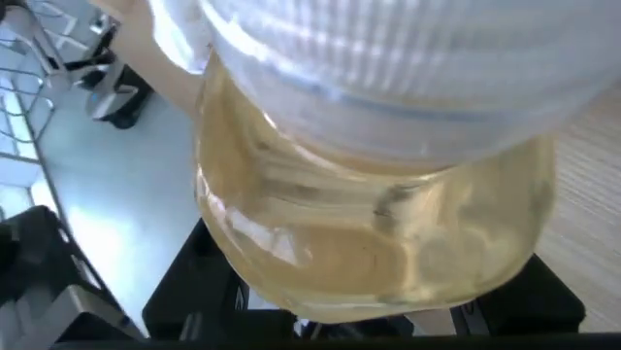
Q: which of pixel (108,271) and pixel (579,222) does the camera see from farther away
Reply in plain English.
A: Between pixel (108,271) and pixel (579,222), the more distant from the lens is pixel (108,271).
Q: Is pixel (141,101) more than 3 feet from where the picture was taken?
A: Yes.
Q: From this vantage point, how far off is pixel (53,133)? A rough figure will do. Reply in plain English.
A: By my estimate, pixel (53,133) is 8 feet from the camera.
